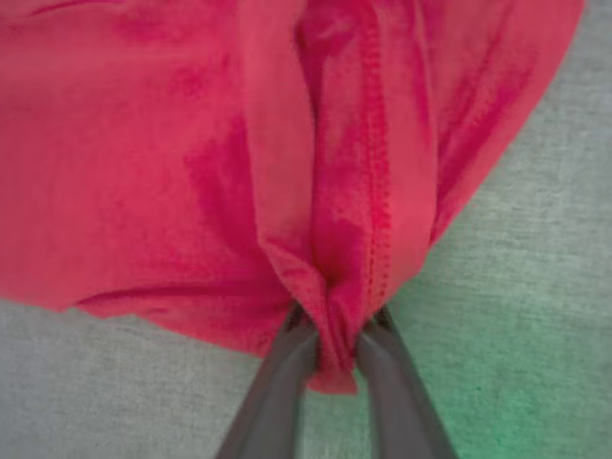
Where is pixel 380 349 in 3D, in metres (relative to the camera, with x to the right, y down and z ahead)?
(0.016, 0.026, 0.068)

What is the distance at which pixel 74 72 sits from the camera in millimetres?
99

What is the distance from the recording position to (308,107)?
0.083m

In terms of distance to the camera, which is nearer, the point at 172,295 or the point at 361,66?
the point at 361,66

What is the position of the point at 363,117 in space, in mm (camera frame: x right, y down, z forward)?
(15, -28, 78)

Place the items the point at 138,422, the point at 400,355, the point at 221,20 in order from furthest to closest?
the point at 138,422 → the point at 221,20 → the point at 400,355

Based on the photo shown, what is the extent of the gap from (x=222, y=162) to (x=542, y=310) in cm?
9.6

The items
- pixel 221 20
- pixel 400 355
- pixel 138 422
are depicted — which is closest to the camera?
pixel 400 355

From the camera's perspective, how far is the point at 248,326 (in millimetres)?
93

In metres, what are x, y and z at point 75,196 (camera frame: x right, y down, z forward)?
(-0.072, -0.010, 0.103)

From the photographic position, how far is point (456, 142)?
7.7 centimetres

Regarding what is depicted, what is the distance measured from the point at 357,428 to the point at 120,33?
0.137m

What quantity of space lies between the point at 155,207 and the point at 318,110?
0.182 feet

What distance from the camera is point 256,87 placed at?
0.082m

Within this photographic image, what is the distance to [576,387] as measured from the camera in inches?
3.05

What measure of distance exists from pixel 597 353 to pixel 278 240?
0.089 m

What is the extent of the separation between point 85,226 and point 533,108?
13.1 centimetres

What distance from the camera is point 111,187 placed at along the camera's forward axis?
0.327ft

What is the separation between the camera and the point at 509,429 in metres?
0.083

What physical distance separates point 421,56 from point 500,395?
0.092 m

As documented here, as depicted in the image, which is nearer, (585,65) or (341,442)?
(585,65)

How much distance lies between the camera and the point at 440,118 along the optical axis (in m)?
0.077
